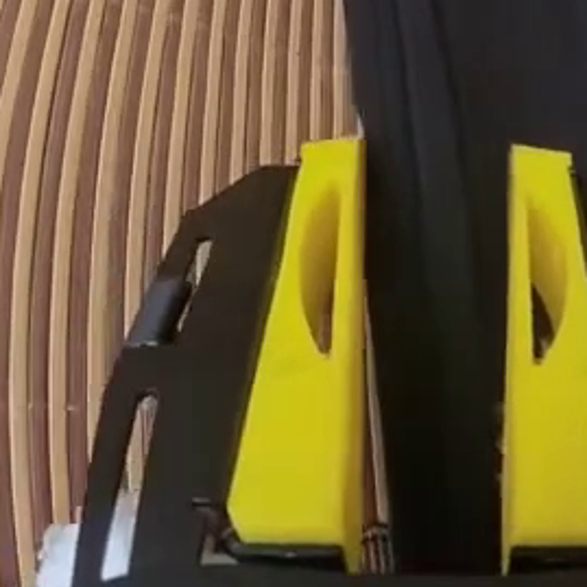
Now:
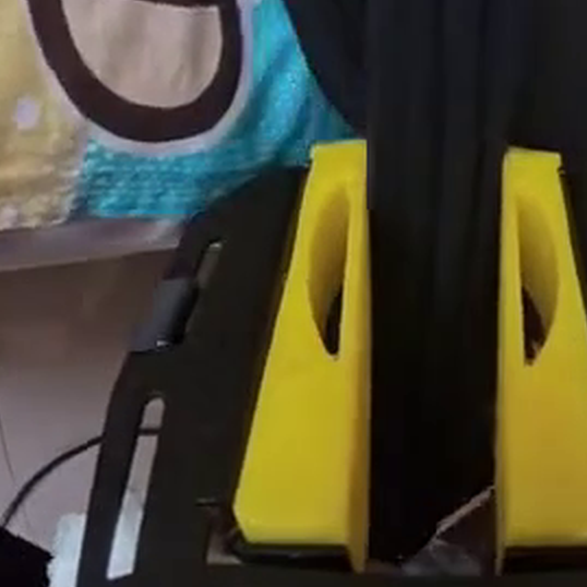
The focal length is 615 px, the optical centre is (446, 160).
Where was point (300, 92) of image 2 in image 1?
hidden
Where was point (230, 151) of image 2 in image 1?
hidden
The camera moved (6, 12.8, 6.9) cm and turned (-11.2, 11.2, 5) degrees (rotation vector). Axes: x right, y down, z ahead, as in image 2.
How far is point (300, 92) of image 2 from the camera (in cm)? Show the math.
Match in image 1: hidden, so can't triangulate
Depth by eye ≈ 20.7 cm
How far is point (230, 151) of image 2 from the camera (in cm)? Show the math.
Match in image 1: hidden, so can't triangulate
Depth by eye ≈ 19.5 cm
